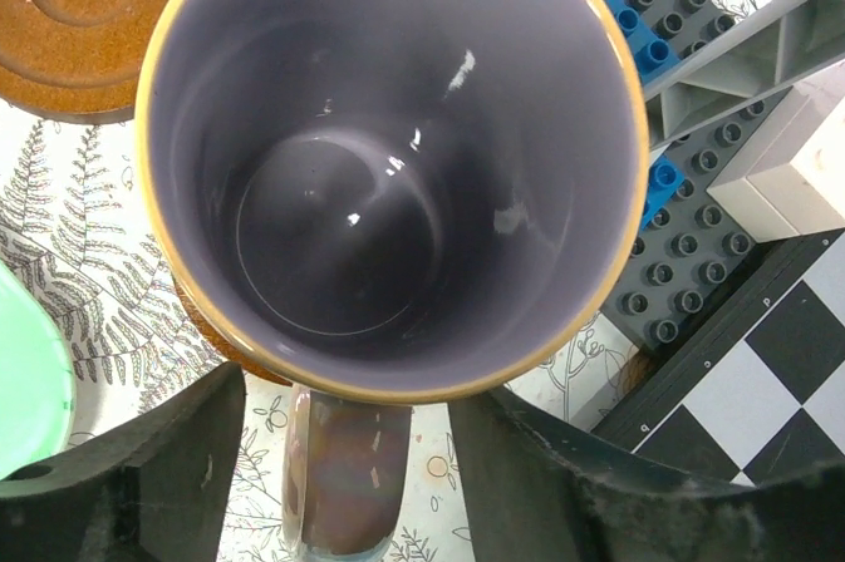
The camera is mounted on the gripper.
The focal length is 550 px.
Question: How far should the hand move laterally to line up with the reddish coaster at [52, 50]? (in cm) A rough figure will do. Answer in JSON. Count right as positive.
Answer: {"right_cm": -11}

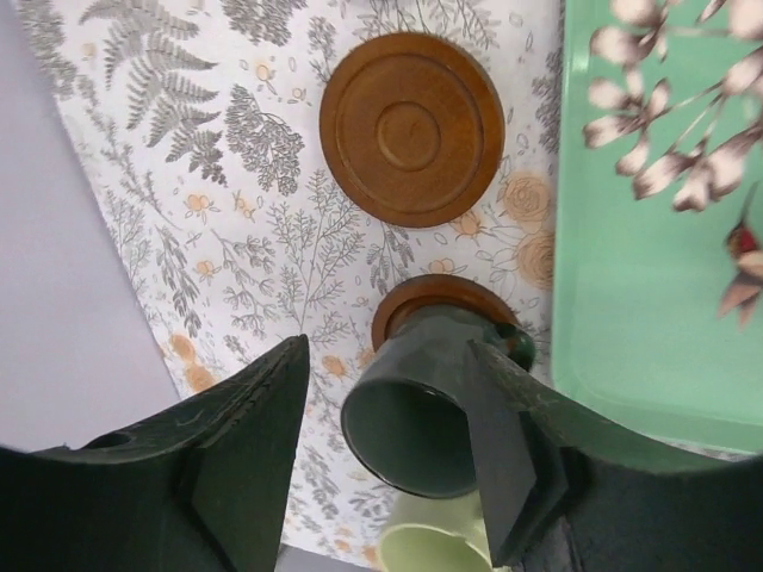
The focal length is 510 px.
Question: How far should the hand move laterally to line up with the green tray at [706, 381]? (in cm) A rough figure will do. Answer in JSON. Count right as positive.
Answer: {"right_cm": 19}

